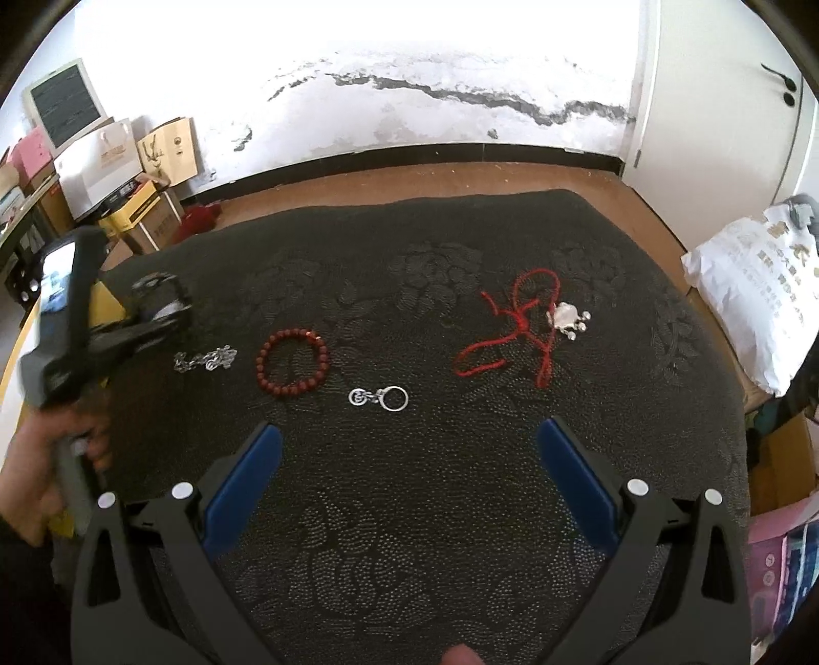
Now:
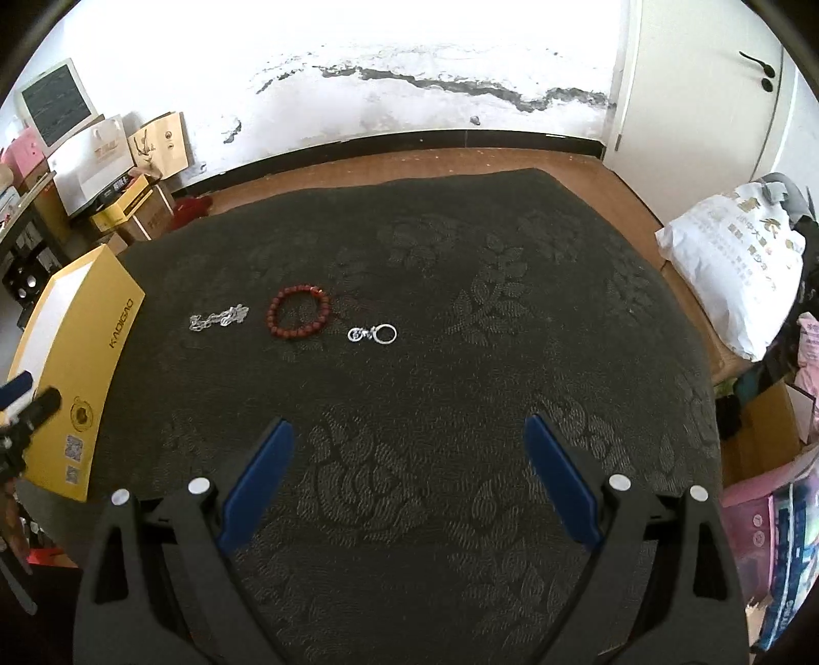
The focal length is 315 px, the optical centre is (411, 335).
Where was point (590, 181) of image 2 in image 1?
[612, 200]
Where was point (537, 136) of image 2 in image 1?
[556, 151]
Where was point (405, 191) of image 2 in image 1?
[421, 213]
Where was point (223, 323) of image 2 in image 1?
[208, 366]
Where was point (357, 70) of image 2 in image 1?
[371, 79]
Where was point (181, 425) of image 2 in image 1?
[164, 481]
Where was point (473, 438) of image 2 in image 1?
[494, 531]
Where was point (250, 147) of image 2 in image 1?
[261, 156]
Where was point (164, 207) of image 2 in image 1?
[172, 215]
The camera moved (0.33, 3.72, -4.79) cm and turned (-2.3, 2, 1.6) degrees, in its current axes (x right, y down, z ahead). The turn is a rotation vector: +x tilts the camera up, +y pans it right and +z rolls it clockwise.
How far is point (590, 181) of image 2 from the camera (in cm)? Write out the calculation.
Same point in image 1: (612, 200)
Lens distortion: too large to triangulate
Depth by eye ~ 120.6 cm
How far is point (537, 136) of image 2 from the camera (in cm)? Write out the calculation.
Same point in image 1: (556, 151)
Lens distortion: too large to triangulate
Depth by eye ~ 129.6 cm
